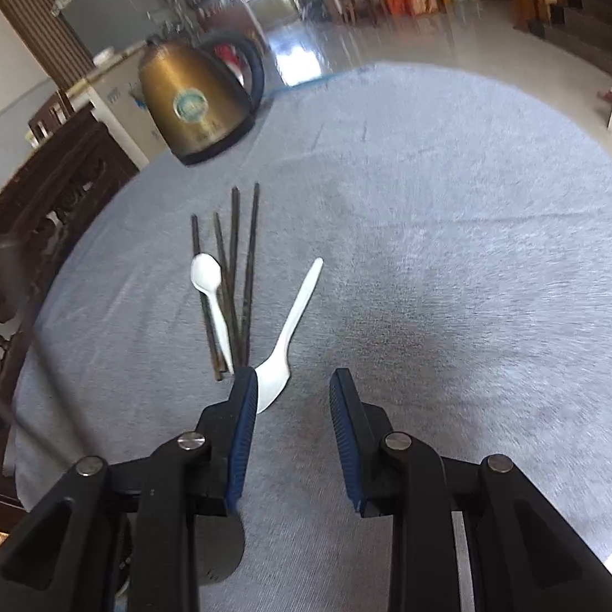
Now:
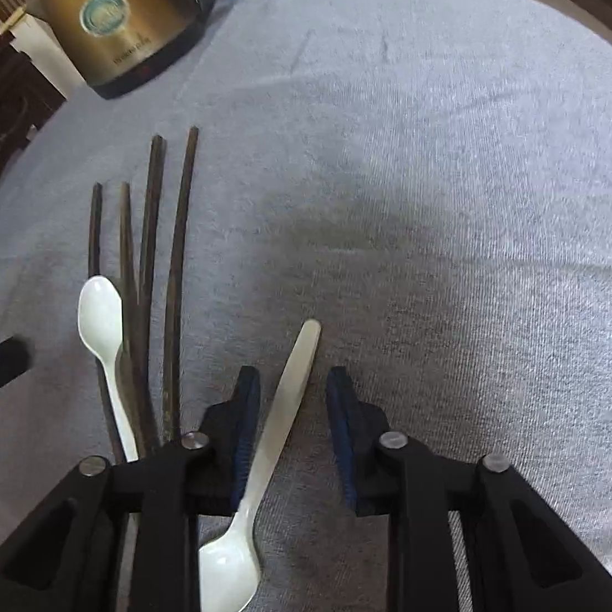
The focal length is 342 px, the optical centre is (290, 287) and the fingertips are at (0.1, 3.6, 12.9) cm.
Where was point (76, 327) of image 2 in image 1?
[189, 281]
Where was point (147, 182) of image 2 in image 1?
[230, 212]
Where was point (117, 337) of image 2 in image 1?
[214, 282]
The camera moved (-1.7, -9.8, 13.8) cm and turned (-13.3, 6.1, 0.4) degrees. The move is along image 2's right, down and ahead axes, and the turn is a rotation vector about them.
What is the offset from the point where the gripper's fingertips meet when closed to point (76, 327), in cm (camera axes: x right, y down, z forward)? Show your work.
Match in image 1: (189, 281)
Lens distortion: large, but it mostly cancels out here
With the camera's turn undone = (189, 281) rotated by (13.3, -6.1, -0.4) degrees = (143, 199)
Parallax in y = 199 − 327 = -128 px
Pixels from centre = 199 − 287 = -88 px
Depth = (focal length × move down − pixels from centre × move ahead) ÷ parallax = (342 × (-9.8) − (-88) × 13.8) ÷ (-128) = (-3351.6 − (-1214.4)) ÷ (-128) = -2137.2 ÷ (-128) = 16.7 cm
Right of the camera ≈ -12.2 cm
Down from the camera ≈ 2.3 cm
From the fingertips = (right, down, depth) − fingertips = (-12.2, 2.3, 16.7) − (0.1, 3.6, 12.9) = (-12.3, -1.3, 3.8) cm
Would closing now pinch that exact spot? no
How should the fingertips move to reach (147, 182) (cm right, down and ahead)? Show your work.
Match in image 1: (230, 212)
Lens distortion: too large to triangulate
Depth by eye ≈ 18.8 cm
Right of the camera ≈ -8.7 cm
Down from the camera ≈ -6.4 cm
From the fingertips = (right, down, depth) − fingertips = (-8.7, -6.4, 18.8) − (0.1, 3.6, 12.9) = (-8.8, -10.0, 5.9) cm
Would closing now pinch that exact spot? no
